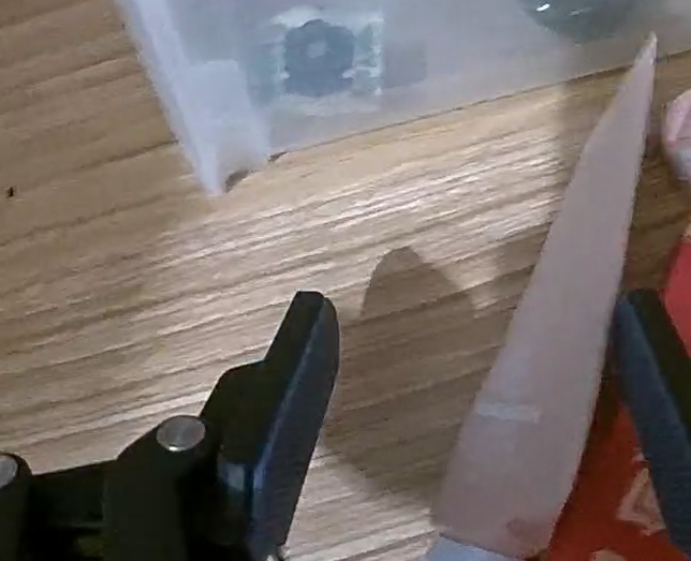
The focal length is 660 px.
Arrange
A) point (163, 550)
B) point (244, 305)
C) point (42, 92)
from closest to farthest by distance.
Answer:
point (163, 550) → point (244, 305) → point (42, 92)

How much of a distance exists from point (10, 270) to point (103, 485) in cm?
10.6

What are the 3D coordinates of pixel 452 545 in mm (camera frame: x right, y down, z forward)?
(19, 54, 124)

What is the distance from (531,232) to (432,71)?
0.046m

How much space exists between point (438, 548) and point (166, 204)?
10.6cm

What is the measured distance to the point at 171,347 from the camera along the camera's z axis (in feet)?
0.500

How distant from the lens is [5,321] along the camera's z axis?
15.8 cm

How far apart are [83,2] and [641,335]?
203 millimetres

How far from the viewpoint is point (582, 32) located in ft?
0.498

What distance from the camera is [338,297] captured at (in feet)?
0.506

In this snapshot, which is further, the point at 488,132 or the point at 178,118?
the point at 488,132

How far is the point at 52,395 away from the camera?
149 millimetres

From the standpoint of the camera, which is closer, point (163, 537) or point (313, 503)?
point (163, 537)

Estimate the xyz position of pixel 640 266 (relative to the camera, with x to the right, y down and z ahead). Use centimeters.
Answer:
(7.1, -0.2, 15.0)

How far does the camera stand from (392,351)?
0.148 metres

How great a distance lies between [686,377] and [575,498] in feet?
0.162

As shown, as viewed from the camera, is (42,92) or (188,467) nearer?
(188,467)

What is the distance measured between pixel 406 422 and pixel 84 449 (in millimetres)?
75

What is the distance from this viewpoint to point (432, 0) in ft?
0.420

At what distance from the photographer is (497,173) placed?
0.164 m

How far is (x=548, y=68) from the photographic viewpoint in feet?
0.537

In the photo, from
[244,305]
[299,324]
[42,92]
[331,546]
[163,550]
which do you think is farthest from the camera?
[42,92]

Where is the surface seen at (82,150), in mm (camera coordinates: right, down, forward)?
(-77, -33, 177)
